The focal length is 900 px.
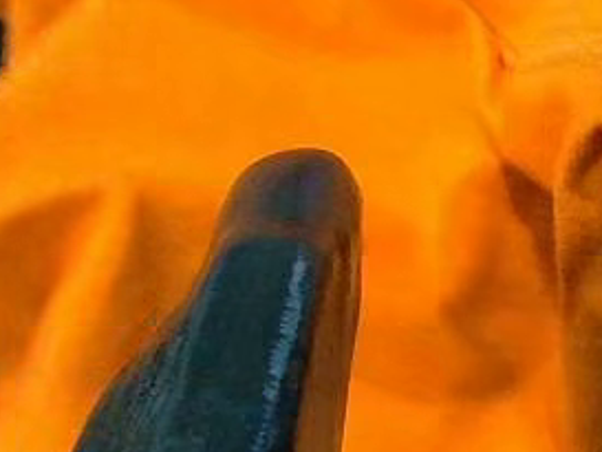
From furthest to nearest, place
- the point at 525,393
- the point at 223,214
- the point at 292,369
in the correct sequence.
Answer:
the point at 525,393, the point at 223,214, the point at 292,369

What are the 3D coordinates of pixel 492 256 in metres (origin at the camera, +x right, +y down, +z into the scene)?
(0.028, 0.005, 0.130)

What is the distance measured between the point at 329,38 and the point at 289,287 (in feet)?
0.30

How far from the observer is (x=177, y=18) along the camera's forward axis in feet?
0.53

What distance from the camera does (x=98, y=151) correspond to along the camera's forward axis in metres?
0.15

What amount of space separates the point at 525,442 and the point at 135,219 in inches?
2.66

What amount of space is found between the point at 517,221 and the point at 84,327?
6.5cm

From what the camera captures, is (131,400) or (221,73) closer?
(131,400)

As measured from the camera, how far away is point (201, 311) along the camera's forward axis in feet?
0.23

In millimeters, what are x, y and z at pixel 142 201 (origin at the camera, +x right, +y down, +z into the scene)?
(-24, -4, 143)

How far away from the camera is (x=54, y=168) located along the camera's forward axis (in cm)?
14.7

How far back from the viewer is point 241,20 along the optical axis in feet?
0.53

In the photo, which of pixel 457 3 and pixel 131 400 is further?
pixel 457 3

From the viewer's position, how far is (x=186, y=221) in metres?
0.14

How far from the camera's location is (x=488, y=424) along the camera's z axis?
13.5cm

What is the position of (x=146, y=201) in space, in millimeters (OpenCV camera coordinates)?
(-23, -4, 143)

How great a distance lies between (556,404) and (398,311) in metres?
0.03

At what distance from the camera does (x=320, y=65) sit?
0.16 metres

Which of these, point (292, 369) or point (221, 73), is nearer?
point (292, 369)

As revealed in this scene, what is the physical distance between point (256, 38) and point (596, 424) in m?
0.09

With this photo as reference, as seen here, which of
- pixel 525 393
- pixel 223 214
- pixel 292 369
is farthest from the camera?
pixel 525 393

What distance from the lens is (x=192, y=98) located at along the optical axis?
156 millimetres
